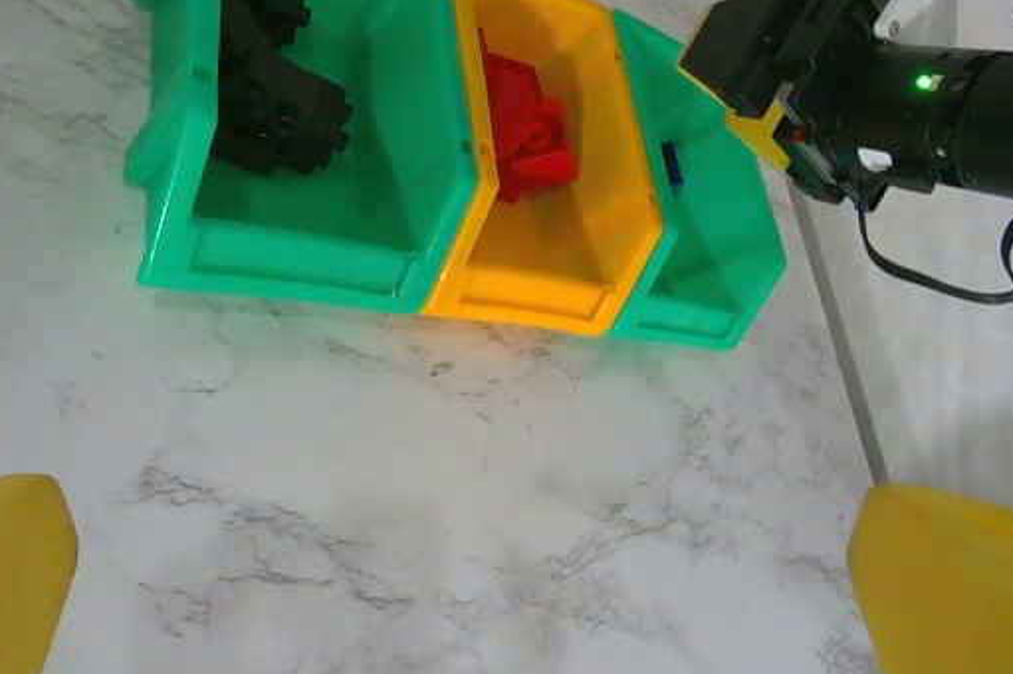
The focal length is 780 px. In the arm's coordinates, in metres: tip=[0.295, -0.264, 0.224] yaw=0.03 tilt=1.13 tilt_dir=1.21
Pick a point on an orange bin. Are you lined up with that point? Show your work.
Orange bin: at (546, 284)
Going straight down, the gripper lands at: (42, 606)
Gap right in the image ≈ 0.180 m
Gap up in the image ≈ 0.152 m
Image right, in the arm's axes = (cos(yaw), sin(yaw)) = (cos(0.03), sin(0.03)) = (1.000, 0.030)
Image up, in the arm's axes = (-sin(yaw), cos(yaw)) = (-0.030, 1.000)
Move = gap right · image right + gap up · image up = 0.180 · (1.000, 0.030) + 0.152 · (-0.030, 1.000) = (0.175, 0.157) m
Goal = tip + move = (0.295, -0.264) + (0.175, 0.157) = (0.470, -0.107) m
Length of the move = √(0.175² + 0.157²) = 0.235 m
Lined up (within 0.02 m)? 0.235 ≥ 0.02, so no
